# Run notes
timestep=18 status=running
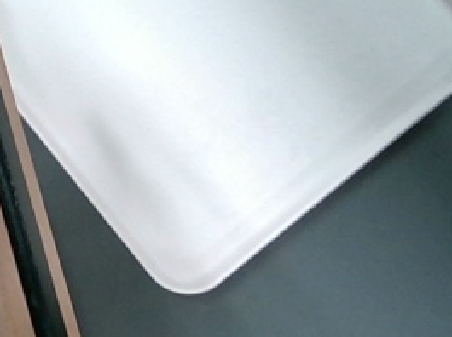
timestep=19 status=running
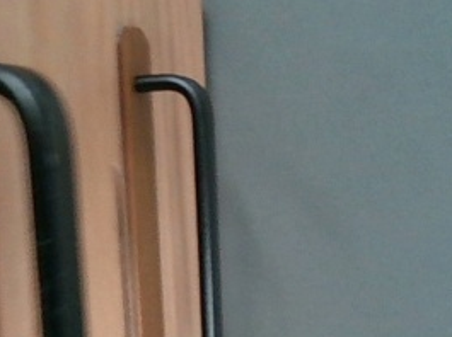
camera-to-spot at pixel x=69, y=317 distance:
144 mm
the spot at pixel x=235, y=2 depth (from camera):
405 mm
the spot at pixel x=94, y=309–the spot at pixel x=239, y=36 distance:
217 mm
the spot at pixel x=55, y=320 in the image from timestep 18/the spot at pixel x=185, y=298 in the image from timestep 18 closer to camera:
the spot at pixel x=55, y=320 in the image from timestep 18
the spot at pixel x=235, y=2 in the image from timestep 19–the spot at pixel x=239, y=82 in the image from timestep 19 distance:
47 mm
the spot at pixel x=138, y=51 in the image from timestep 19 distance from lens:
300 mm
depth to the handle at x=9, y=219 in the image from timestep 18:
207 mm
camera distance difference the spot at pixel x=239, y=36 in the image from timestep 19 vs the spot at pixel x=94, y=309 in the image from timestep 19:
163 mm
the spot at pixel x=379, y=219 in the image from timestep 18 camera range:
454 mm
